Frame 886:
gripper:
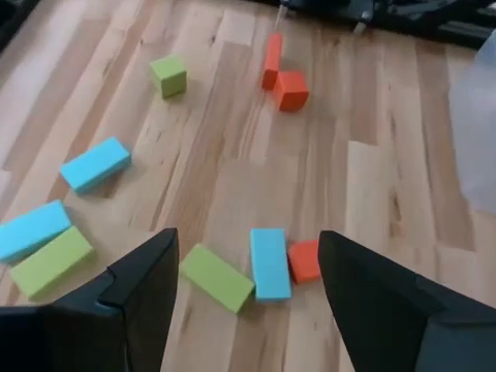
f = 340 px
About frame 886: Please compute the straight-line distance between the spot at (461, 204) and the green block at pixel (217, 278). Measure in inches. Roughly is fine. roughly 11in
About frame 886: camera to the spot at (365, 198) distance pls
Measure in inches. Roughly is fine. Its depth is about 14in.
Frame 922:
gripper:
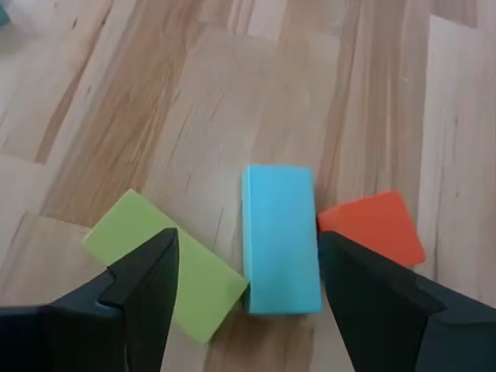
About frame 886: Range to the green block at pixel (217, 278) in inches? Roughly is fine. It's roughly 11in from the lens.
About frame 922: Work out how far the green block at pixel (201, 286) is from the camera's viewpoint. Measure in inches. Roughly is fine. Around 5in.
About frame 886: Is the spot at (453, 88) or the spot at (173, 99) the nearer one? The spot at (173, 99).
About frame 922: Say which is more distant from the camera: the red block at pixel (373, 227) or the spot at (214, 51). the spot at (214, 51)
